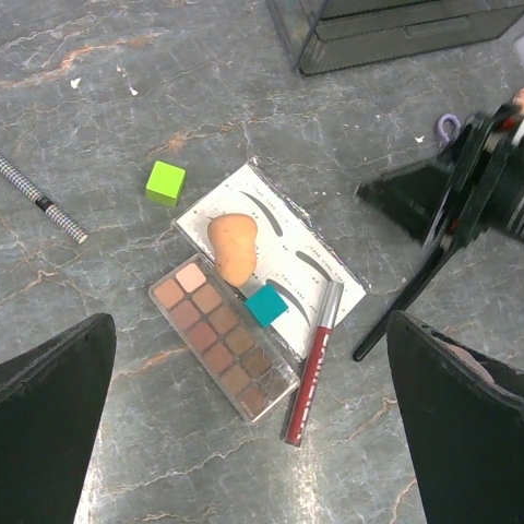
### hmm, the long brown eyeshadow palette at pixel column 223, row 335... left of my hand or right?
left

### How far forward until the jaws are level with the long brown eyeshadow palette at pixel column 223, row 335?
around 11.0 cm

